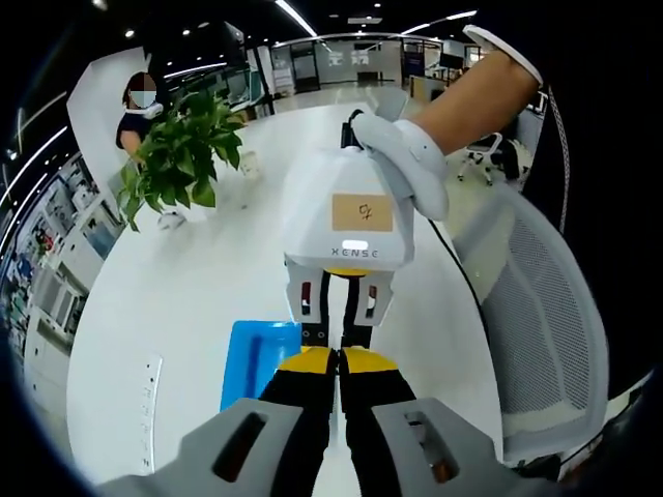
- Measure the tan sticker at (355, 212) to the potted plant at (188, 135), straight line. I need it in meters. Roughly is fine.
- about 0.46 metres
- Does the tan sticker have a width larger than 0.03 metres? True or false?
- false
